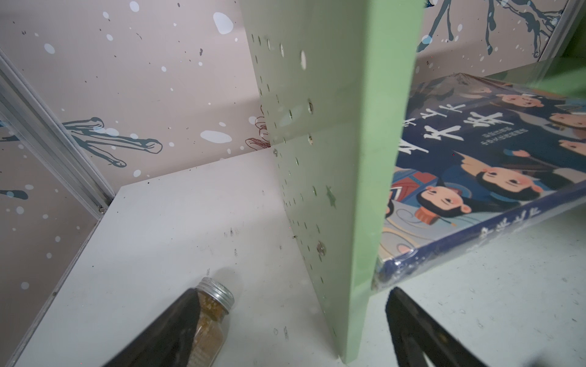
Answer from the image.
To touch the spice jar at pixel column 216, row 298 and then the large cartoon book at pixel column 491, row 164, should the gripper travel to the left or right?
right

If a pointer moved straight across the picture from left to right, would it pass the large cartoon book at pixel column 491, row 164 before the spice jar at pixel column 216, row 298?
no

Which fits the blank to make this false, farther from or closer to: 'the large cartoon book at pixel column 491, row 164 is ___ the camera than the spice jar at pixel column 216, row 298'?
farther from

